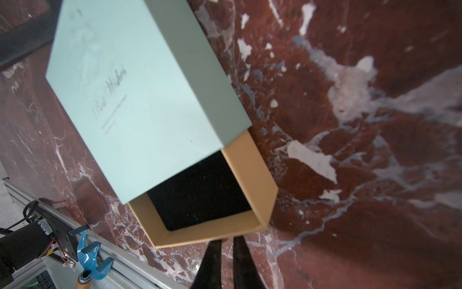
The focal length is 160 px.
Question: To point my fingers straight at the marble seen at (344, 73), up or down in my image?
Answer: Up

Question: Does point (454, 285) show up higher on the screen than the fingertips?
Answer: No

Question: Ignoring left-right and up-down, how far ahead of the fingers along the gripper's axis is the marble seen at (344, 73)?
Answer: 1.0 cm

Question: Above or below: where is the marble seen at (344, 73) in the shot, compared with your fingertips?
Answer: Above

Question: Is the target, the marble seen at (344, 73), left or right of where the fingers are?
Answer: Right

